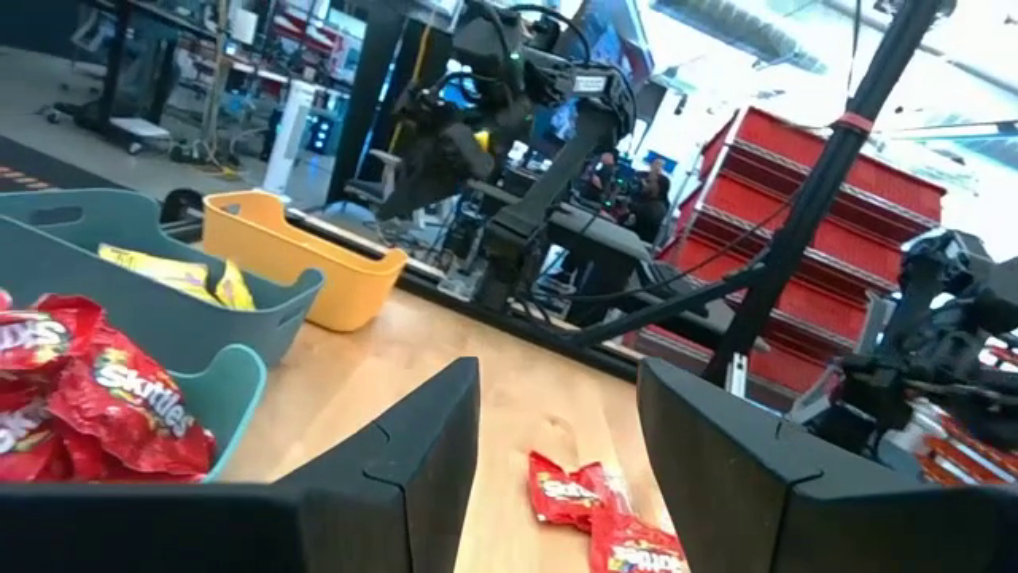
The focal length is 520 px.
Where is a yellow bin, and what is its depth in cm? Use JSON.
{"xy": [248, 236], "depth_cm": 50.5}
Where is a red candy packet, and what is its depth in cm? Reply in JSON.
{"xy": [633, 548], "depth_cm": 38.3}
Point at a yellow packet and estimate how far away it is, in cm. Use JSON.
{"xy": [231, 288], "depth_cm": 40.7}
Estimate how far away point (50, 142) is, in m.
3.101
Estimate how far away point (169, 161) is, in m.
3.664
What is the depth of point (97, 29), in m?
3.773
